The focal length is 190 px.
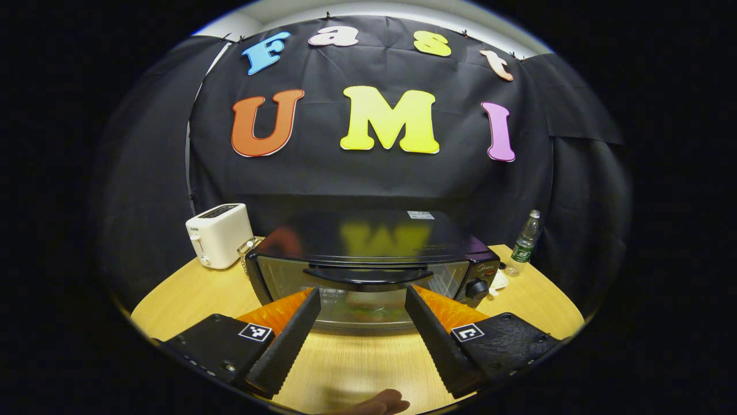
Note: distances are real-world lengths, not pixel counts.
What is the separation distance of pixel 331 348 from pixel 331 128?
0.640 metres

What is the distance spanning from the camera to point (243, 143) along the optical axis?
0.526 metres

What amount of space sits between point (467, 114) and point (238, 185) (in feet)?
2.954

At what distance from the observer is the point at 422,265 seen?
0.568 ft

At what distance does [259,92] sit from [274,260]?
2.405 feet

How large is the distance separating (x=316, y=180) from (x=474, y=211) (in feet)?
1.877

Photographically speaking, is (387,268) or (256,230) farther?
(256,230)

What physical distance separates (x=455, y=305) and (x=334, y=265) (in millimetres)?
116

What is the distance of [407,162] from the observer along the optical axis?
0.567m

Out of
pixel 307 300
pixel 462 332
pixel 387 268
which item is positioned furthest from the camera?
pixel 387 268

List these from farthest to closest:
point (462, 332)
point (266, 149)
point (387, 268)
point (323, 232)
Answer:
point (266, 149) > point (323, 232) > point (387, 268) > point (462, 332)

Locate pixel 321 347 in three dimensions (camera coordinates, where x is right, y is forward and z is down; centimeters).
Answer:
(-6.9, 20.4, 23.8)

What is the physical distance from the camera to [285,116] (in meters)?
0.514

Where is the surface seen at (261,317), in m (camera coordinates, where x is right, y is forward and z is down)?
(-0.064, 0.082, 0.073)

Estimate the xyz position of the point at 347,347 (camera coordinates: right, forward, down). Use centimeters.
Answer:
(-2.9, 21.0, 23.7)

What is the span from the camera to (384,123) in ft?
1.762

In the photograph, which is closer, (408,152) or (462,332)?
(462,332)

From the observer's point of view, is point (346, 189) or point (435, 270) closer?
point (435, 270)

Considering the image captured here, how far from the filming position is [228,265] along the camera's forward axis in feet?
1.209

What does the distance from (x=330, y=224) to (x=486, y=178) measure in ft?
1.955

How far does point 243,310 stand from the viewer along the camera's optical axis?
0.248 meters

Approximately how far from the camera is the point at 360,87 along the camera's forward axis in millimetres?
503

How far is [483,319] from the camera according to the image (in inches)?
2.95
